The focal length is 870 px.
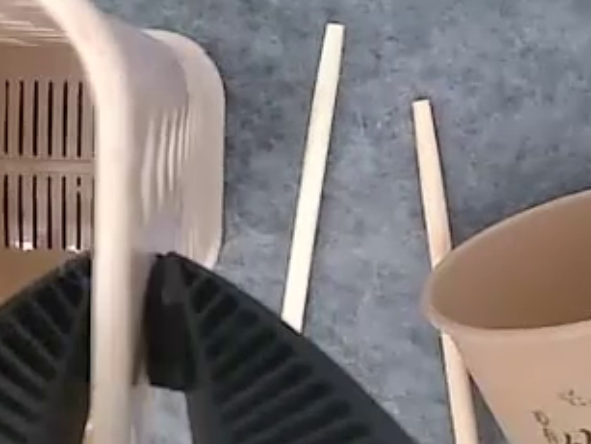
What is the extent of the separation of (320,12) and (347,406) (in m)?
0.153

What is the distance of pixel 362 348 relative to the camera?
0.245 meters

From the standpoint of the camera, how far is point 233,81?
0.235 metres

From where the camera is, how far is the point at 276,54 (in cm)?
23.4

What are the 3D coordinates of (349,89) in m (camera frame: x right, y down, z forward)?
(0.015, -0.036, 0.236)

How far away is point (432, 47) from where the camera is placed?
234 millimetres

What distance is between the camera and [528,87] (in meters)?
0.236

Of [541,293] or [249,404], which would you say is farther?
[541,293]

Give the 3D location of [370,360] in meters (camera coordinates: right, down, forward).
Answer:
(0.020, 0.037, 0.245)

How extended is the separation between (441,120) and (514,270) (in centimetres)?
4.3

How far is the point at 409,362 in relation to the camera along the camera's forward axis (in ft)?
0.804

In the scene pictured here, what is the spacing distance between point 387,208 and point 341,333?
0.037 m

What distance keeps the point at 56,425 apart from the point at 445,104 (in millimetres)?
163

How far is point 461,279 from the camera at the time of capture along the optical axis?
228 millimetres

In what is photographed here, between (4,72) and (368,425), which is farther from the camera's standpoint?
(4,72)

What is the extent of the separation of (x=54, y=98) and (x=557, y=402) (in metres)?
0.145

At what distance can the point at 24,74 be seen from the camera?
0.759 feet

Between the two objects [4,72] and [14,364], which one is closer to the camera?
[14,364]

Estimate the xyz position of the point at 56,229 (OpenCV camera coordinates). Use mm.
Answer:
(-67, 2, 238)

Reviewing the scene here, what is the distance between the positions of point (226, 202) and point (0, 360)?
0.457 ft

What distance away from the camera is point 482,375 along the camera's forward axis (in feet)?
0.650
